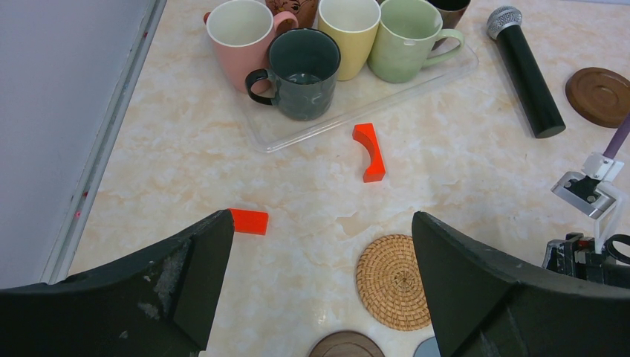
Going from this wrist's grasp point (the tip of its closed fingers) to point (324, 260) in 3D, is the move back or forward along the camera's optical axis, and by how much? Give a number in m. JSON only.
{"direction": "forward", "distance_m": 0.231}

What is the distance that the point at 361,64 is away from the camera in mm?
467

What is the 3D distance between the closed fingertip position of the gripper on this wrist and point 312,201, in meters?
0.261

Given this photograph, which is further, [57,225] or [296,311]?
[57,225]

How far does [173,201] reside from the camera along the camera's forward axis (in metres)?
0.401

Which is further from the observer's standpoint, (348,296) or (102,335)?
(348,296)

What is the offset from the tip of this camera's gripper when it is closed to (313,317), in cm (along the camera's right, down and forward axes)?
(-0.7, 13.4, 20.5)

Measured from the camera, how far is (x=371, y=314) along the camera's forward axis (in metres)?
0.354

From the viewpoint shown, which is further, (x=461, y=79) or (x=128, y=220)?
(x=461, y=79)

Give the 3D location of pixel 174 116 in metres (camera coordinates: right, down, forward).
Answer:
(-0.206, -0.088, 0.453)

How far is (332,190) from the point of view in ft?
1.370

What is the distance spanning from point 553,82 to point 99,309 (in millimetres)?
641

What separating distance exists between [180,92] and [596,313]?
51.0 centimetres

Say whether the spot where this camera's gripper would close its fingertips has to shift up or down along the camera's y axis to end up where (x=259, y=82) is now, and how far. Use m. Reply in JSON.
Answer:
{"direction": "up", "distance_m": 0.141}

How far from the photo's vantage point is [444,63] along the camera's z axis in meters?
0.517

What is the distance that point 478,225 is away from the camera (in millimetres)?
406

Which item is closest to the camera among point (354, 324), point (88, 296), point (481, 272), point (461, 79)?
point (88, 296)

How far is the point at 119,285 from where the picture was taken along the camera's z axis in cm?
6.8

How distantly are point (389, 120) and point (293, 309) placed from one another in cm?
28.5

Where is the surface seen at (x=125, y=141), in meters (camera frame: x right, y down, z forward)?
(-0.264, -0.050, 0.433)

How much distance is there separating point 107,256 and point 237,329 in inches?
6.93

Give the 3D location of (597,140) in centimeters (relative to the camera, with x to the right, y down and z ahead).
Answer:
(41.0, -5.7, 46.9)

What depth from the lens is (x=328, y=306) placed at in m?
0.360

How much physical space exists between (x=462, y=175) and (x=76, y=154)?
53.9cm

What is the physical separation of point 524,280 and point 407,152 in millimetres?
387

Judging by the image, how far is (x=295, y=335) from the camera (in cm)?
34.6

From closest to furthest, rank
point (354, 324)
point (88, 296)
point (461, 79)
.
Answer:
1. point (88, 296)
2. point (354, 324)
3. point (461, 79)
